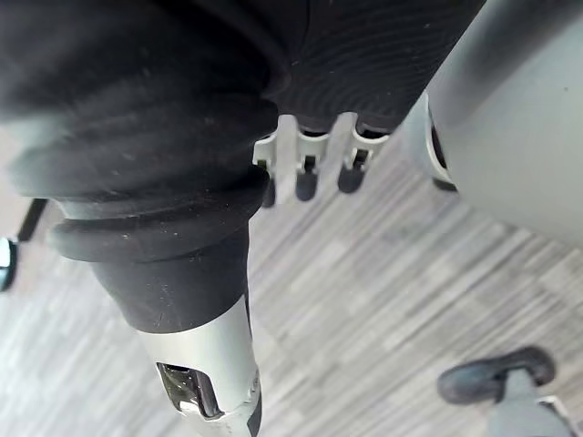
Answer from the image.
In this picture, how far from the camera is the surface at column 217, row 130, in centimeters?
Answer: about 5.1 cm
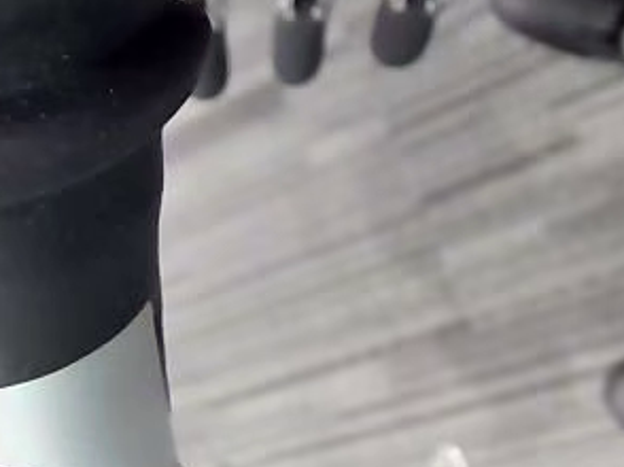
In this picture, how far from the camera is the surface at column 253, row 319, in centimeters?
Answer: about 64.5 cm
